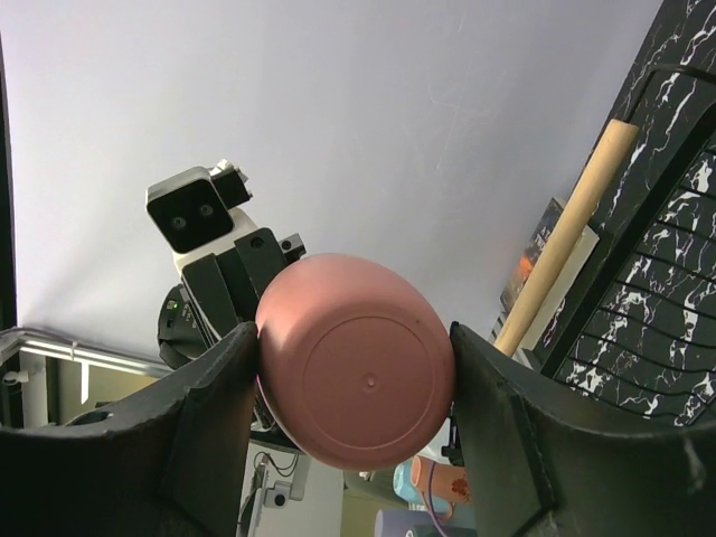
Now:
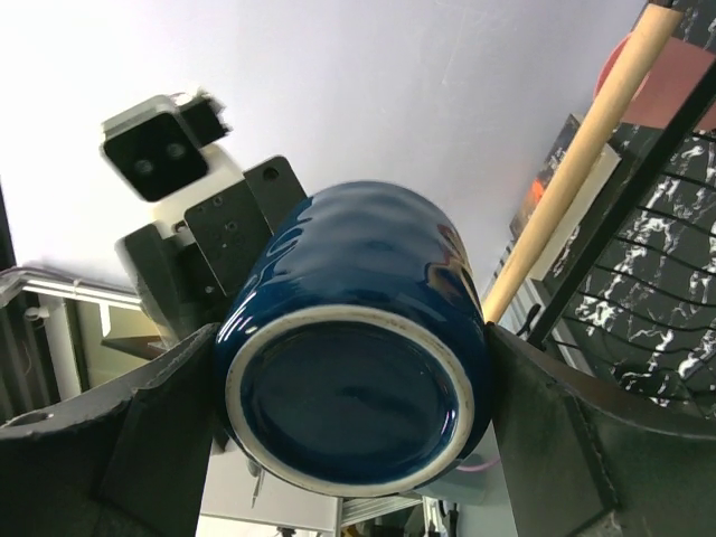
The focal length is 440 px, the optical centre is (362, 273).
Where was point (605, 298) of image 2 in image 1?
[594, 364]
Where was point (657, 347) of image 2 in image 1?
[645, 412]
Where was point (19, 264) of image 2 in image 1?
[19, 325]
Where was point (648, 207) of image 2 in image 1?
[626, 282]
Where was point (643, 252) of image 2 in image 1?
[625, 323]
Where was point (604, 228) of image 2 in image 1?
[587, 301]
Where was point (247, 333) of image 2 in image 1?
moved
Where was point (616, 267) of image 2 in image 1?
[603, 336]
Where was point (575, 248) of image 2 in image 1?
[562, 320]
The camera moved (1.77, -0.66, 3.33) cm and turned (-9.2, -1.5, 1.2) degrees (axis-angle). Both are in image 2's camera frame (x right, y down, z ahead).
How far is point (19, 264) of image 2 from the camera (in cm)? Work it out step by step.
Same point in image 1: (19, 325)
Lens distortion: small
With the camera's turn undone = (19, 325) rotated by (9.2, 1.5, -1.2) degrees = (40, 261)
Shift in x = 40 - 19 = 21 px
Pixels from centre = 40 - 362 = -322 px
Depth = (focal length * move right - pixels from centre * move ahead) / shift = (440 * 1.77 - (-322) * 3.33) / 21 = (778.8 - (-1072.26)) / 21 = 1851.06 / 21 = 88.1 cm
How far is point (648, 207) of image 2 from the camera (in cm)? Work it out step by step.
Same point in image 1: (626, 282)
Lens distortion: small
With the camera's turn undone = (626, 282) rotated by (9.2, 1.5, -1.2) degrees = (644, 205)
Shift in x = 644 - 648 = -4 px, too small to triangulate
Depth ≈ 47.8 cm
